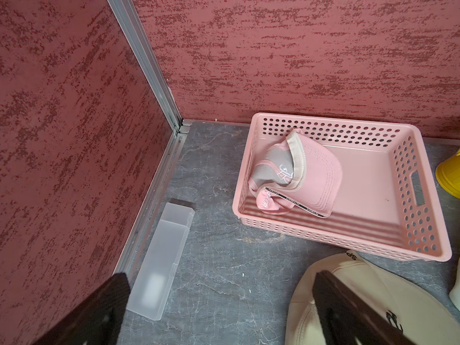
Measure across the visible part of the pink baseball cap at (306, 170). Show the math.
Physical span ~ 18.1 cm
Edge pixels: (278, 214), (323, 146)
Apparent span = sqrt((323 - 278)**2 + (214 - 146)**2) = 82 px
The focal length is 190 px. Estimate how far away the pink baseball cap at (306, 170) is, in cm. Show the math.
Distance = focal length * physical span / apparent span = 190 * 18.1 / 82 = 41.9 cm
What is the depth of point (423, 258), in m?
0.298
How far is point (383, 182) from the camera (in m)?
0.433
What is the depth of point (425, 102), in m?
0.424
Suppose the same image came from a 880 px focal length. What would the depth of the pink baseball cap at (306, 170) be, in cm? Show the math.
Distance = focal length * physical span / apparent span = 880 * 18.1 / 82 = 194.2 cm
